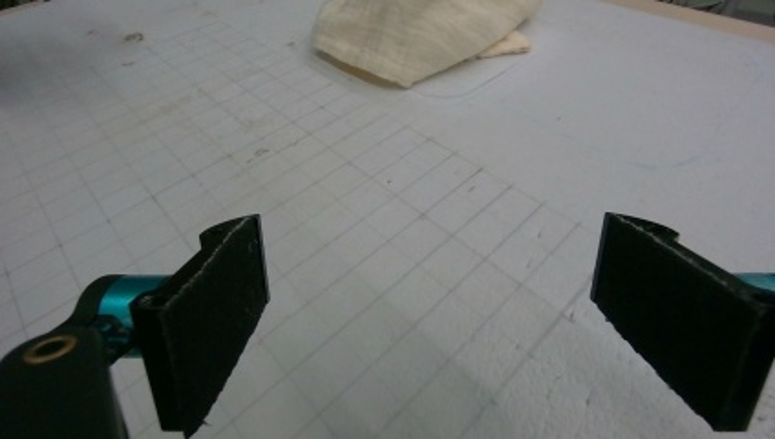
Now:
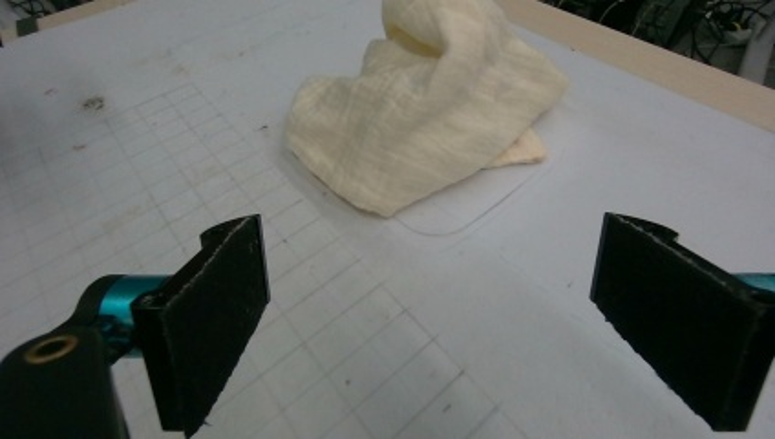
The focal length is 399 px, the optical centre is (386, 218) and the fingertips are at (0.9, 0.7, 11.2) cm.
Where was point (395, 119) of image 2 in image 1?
out of view
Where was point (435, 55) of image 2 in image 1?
out of view
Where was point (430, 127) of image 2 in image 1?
[439, 5]
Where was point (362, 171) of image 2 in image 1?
[385, 46]
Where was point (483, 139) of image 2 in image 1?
[481, 22]
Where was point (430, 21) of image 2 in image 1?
out of view
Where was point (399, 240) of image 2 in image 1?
[418, 101]
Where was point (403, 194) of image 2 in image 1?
[419, 64]
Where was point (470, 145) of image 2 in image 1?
[471, 24]
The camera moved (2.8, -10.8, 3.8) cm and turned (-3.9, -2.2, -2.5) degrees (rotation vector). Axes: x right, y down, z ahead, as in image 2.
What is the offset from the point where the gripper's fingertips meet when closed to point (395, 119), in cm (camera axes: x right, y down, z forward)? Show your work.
Same point in image 1: out of view, so can't triangulate
Depth by eye ≈ 21.2 cm
Right of the camera = (x - centre x) * depth / focal length = (395 - 386) * 21.2 / 399 = 0.5 cm
Down from the camera = (y - centre y) * depth / focal length = (119 - 218) * 21.2 / 399 = -5.3 cm
Offset = (right, down, depth) - fingertips = (0.5, -5.3, 21.2) - (0.9, 0.7, 11.2) = (-0.4, -6.0, 10.0) cm
Would the fingertips close on that exact spot? no
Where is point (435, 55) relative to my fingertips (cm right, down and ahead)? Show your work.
Same point in image 1: out of view, so can't triangulate
Depth by eye ≈ 21.5 cm
Right of the camera = (x - centre x) * depth / focal length = (435 - 386) * 21.5 / 399 = 2.6 cm
Down from the camera = (y - centre y) * depth / focal length = (55 - 218) * 21.5 / 399 = -8.8 cm
Offset = (right, down, depth) - fingertips = (2.6, -8.8, 21.5) - (0.9, 0.7, 11.2) = (1.7, -9.5, 10.3) cm
Would the fingertips close on that exact spot? no
